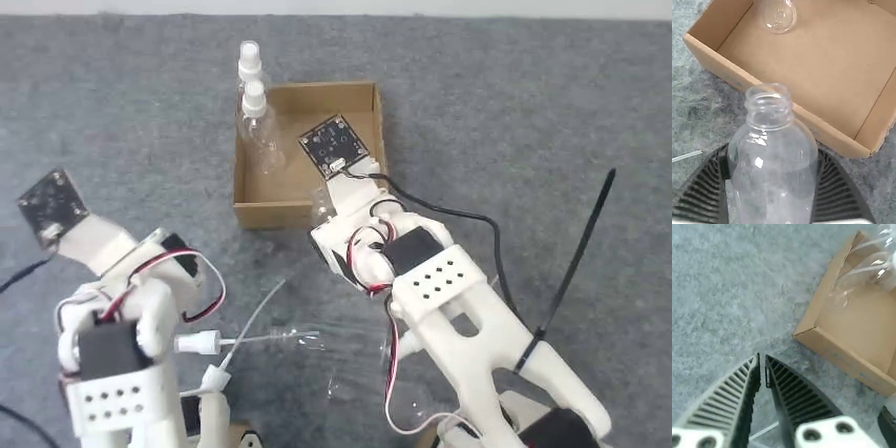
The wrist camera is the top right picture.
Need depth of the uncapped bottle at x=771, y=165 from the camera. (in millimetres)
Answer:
About 119 millimetres from the camera.
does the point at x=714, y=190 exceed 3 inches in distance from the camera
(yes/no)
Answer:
yes
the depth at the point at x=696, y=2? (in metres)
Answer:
Somewhere near 0.240 metres.
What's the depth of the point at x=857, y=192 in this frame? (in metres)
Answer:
Close to 0.094 metres.
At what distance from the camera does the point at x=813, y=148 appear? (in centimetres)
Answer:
The depth is 12.4 centimetres.
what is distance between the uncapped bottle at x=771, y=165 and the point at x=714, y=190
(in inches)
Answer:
~1.3 inches
